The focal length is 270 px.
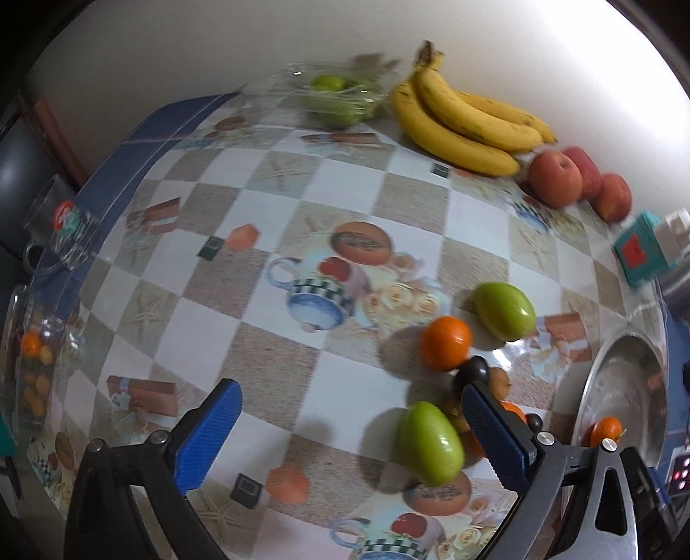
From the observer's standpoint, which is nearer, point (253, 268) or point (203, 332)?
point (203, 332)

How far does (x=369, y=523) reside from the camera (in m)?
0.14

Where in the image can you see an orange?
(511,408)

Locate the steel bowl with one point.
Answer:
(621, 388)

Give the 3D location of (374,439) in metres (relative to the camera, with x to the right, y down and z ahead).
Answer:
(0.017, 0.093, 0.164)

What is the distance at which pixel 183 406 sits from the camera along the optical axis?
0.548 feet

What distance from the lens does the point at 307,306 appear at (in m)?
0.20

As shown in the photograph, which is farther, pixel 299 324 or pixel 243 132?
pixel 243 132

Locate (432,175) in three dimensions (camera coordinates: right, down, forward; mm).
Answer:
(89, -137, 249)

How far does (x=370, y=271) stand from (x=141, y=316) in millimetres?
216

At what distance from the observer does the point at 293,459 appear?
0.16 meters

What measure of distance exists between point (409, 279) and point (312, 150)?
7.33 inches

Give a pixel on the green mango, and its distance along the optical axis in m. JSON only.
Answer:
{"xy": [429, 444], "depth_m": 0.134}

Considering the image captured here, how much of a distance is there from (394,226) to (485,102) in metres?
0.22

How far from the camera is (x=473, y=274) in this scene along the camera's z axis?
20.8cm

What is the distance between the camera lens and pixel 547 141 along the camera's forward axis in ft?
0.73

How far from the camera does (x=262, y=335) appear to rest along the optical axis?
19.1 cm

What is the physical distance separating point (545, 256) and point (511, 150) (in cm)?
13.0

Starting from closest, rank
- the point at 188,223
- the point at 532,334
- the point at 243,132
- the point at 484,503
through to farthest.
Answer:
1. the point at 484,503
2. the point at 532,334
3. the point at 188,223
4. the point at 243,132

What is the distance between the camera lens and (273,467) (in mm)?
154
